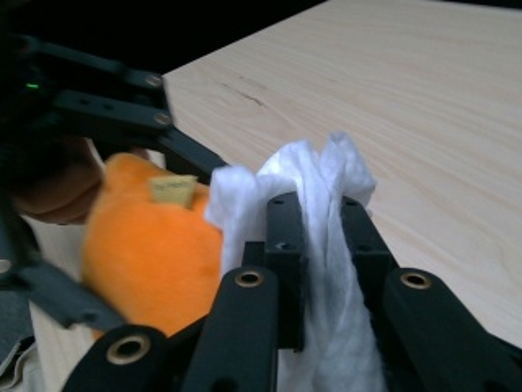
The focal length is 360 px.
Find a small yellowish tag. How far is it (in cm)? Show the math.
Pixel: (170, 188)
Endpoints: (151, 185), (193, 192)
Span in pixels = √((193 − 151)² + (192 − 185)²) = 43 px
Actual span ≈ 1.4 cm
Distance = focal length × actual span / span in pixels = 360 × 1.4 / 43 = 11.7 cm
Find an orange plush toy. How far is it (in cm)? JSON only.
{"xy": [152, 242], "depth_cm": 10.6}
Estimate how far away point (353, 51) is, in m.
0.445
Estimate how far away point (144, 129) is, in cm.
15.0
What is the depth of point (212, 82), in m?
0.461
